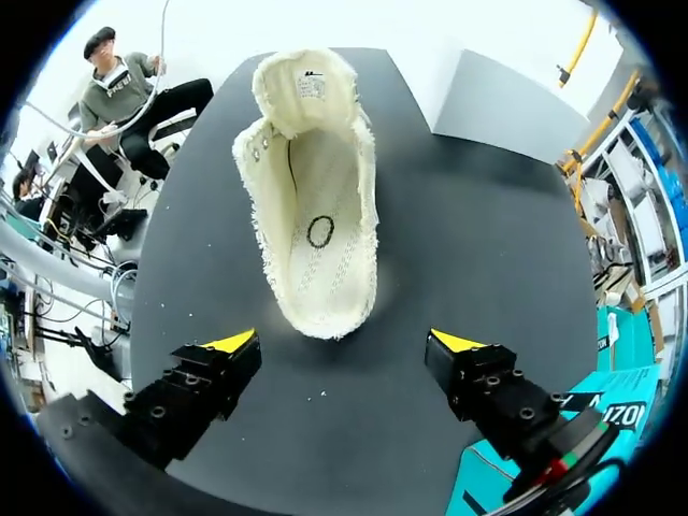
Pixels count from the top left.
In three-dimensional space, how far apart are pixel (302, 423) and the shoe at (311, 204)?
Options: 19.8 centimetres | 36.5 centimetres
19.8 centimetres
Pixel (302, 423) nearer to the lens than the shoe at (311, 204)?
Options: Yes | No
Yes
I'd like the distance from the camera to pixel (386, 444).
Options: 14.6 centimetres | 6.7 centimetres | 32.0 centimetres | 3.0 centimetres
14.6 centimetres
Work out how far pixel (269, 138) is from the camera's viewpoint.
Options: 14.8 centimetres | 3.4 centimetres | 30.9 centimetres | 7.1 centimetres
14.8 centimetres
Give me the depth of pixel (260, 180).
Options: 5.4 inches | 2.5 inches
5.4 inches
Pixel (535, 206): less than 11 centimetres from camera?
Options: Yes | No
No
